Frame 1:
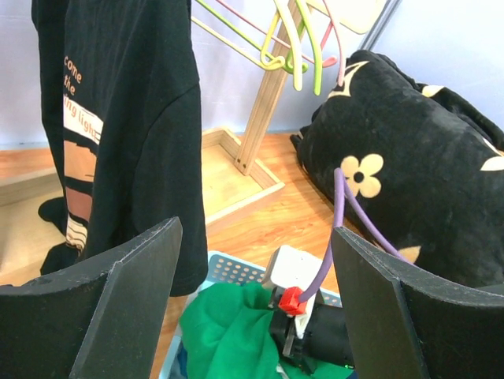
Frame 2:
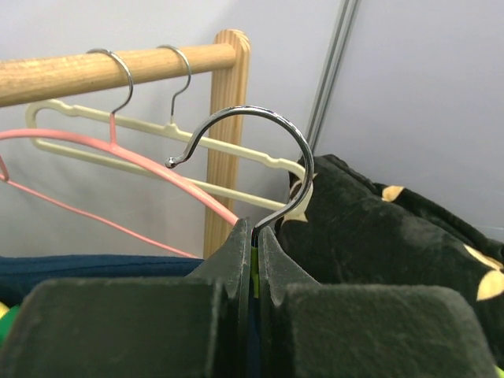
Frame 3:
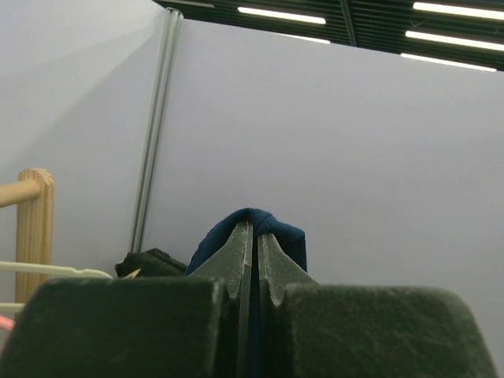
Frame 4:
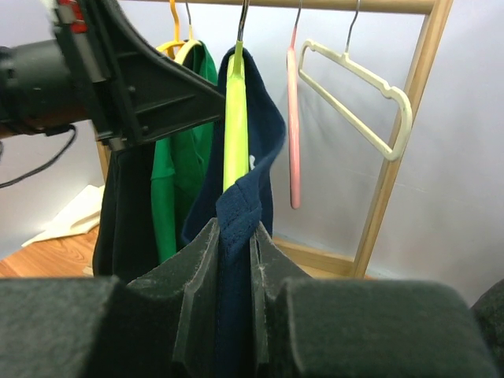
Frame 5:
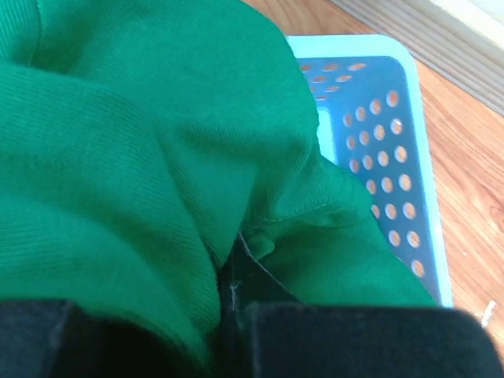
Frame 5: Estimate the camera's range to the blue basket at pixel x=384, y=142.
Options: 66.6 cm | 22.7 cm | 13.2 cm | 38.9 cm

22.7 cm

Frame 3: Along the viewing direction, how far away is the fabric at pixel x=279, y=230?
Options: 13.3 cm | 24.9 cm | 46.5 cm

13.3 cm

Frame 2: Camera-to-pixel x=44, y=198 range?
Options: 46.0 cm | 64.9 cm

46.0 cm

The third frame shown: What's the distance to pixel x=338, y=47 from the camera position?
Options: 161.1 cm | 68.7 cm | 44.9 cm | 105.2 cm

68.7 cm

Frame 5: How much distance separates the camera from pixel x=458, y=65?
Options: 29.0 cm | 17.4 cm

29.0 cm

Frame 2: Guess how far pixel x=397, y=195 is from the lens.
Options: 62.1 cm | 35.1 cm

62.1 cm

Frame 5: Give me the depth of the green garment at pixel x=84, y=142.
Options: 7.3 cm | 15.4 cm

7.3 cm

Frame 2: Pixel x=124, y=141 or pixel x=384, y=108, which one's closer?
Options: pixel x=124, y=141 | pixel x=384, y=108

pixel x=124, y=141

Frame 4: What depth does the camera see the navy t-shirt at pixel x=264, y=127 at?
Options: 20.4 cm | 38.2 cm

20.4 cm

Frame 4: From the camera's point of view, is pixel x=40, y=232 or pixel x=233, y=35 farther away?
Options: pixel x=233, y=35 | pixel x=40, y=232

pixel x=40, y=232

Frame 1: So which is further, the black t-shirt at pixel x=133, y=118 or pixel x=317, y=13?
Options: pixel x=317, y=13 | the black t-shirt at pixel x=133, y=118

pixel x=317, y=13

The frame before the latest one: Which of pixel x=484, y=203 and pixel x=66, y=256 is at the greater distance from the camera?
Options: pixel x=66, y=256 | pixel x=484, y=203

pixel x=66, y=256

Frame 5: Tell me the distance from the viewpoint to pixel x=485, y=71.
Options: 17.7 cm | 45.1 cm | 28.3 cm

28.3 cm

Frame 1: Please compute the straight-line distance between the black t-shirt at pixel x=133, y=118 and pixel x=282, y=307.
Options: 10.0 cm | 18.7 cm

18.7 cm

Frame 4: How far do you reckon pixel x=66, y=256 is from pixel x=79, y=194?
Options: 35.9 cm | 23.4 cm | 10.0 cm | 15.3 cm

23.4 cm

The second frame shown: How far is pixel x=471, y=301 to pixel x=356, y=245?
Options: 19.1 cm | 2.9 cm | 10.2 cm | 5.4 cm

19.1 cm

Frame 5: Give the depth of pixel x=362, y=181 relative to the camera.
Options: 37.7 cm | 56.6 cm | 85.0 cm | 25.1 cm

25.1 cm

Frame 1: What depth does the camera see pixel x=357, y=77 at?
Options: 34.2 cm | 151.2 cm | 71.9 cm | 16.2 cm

71.9 cm

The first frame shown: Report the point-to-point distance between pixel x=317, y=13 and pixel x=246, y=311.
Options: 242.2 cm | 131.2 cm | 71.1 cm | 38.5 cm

71.1 cm

